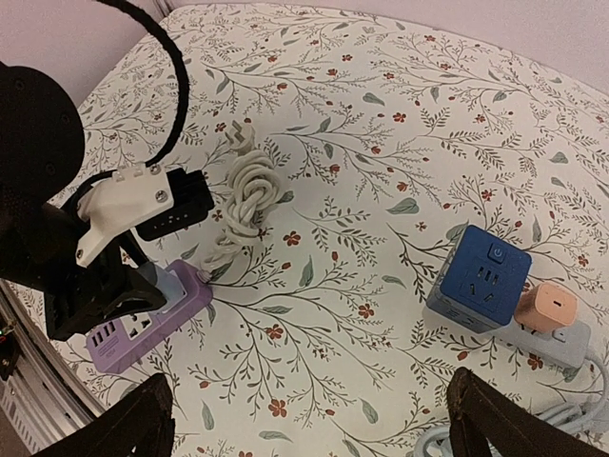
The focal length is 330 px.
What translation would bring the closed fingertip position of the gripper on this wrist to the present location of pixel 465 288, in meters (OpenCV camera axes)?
(0.109, -0.010, 0.110)

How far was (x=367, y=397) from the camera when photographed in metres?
0.26

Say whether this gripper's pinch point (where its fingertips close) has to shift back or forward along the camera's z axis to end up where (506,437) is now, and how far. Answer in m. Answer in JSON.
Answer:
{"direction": "back", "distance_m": 0.036}

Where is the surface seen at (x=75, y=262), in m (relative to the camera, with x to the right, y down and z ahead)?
(-0.145, 0.022, 0.168)

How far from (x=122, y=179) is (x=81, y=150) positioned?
6.1cm

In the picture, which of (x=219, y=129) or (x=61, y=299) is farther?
(x=219, y=129)

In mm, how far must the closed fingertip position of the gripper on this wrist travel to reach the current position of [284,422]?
211

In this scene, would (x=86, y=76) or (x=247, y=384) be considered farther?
(x=86, y=76)

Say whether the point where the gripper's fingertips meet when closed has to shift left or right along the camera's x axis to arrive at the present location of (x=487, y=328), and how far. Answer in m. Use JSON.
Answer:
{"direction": "right", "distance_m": 0.136}

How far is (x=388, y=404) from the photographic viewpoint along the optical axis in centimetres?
25.3

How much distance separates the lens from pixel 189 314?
0.31m

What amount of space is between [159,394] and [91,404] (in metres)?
0.34

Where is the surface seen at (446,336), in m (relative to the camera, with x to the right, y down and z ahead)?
(0.130, 0.101, 0.269)

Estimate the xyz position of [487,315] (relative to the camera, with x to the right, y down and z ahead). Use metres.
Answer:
(0.124, 0.061, 0.193)

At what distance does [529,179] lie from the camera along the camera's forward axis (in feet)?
1.03

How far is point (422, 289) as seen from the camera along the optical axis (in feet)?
0.95

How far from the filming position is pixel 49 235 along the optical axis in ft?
0.49

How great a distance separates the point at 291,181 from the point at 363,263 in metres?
0.12

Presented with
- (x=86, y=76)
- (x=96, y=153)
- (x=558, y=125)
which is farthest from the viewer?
(x=86, y=76)

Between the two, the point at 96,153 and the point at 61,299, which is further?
the point at 96,153

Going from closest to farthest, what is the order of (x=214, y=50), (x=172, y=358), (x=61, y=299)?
(x=61, y=299) → (x=172, y=358) → (x=214, y=50)

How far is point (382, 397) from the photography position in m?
0.26

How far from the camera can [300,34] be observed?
1.580 feet

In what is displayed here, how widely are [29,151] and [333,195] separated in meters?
0.29

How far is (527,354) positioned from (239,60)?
559 mm

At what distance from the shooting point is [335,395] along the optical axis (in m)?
0.27

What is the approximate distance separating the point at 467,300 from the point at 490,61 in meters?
0.40
